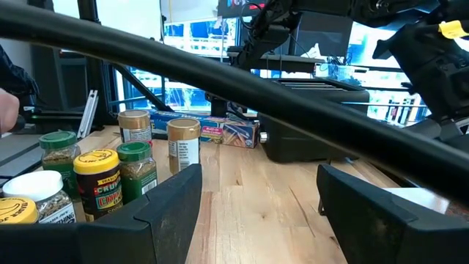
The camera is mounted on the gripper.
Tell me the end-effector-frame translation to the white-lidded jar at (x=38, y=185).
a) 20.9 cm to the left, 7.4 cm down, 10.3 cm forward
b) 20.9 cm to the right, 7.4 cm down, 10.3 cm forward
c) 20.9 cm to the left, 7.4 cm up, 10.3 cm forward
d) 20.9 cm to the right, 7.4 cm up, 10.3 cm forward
a)
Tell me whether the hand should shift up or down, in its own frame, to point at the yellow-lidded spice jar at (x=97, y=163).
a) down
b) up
a)
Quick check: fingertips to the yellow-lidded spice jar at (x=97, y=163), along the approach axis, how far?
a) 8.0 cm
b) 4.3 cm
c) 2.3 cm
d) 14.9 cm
d)
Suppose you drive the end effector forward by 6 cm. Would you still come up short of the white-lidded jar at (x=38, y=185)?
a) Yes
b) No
a)
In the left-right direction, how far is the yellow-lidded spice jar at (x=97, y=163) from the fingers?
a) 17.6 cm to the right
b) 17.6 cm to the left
b)
